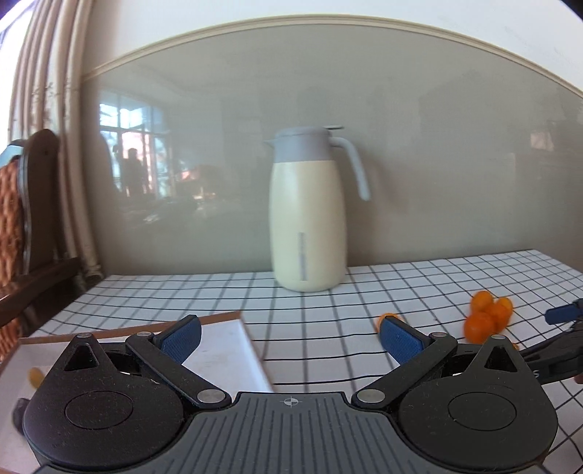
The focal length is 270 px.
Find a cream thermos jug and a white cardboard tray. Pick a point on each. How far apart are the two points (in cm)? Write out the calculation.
Cream thermos jug: pixel (306, 198), depth: about 41.7 cm
White cardboard tray: pixel (225, 359), depth: about 29.1 cm
Offset across the image: about 22.9 cm
Depth offset = 41.7 - 29.1 = 12.6 cm
Total distance = sqrt(offset across the image^2 + depth offset^2) = sqrt(22.9^2 + 12.6^2) = 26.1 cm
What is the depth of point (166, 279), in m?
0.545
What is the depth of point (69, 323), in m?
0.352
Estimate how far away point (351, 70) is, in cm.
47.8
